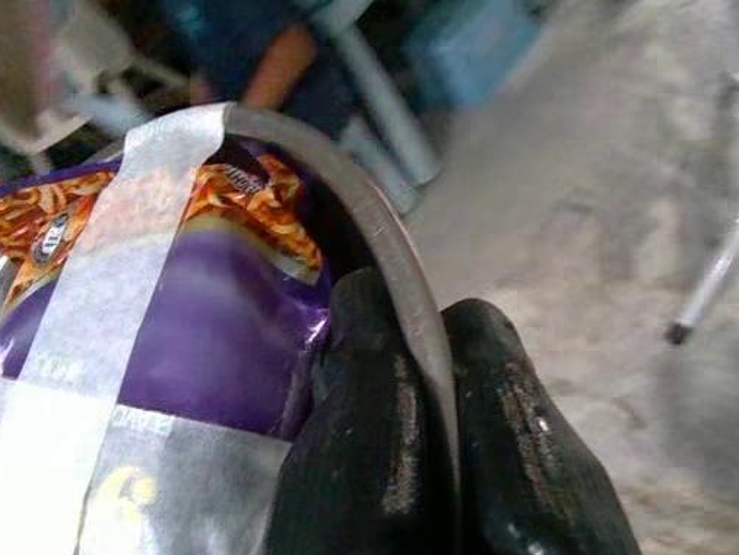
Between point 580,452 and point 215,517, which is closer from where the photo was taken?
point 580,452

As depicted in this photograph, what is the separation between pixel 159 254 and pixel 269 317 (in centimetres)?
2.3

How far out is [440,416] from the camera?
0.218ft

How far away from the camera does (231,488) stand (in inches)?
3.52

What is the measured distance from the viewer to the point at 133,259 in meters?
0.11

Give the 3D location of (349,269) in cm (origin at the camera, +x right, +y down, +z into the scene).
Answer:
(-0.4, -0.1, 11.0)

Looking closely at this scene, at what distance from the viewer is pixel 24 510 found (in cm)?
9.5

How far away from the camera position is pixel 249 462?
0.09 m

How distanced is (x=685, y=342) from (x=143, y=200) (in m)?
0.94

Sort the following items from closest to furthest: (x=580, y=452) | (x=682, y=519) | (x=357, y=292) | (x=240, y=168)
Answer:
(x=580, y=452) < (x=357, y=292) < (x=240, y=168) < (x=682, y=519)

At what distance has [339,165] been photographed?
0.10 meters

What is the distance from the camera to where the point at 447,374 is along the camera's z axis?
0.230ft

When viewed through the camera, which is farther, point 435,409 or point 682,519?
point 682,519

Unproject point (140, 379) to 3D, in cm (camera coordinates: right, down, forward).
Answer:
(-3.7, 1.6, 9.5)

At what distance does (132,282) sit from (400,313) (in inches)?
2.15

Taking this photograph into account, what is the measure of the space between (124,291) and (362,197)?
0.152 ft

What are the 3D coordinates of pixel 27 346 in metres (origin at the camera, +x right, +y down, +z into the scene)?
(-0.063, 0.013, 0.109)

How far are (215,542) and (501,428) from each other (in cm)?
5.0

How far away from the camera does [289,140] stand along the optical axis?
108mm

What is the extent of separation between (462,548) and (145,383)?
0.191 feet

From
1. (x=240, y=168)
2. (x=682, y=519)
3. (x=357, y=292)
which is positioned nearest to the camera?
(x=357, y=292)

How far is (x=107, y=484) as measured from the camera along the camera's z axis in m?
0.09

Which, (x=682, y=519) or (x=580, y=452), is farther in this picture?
(x=682, y=519)
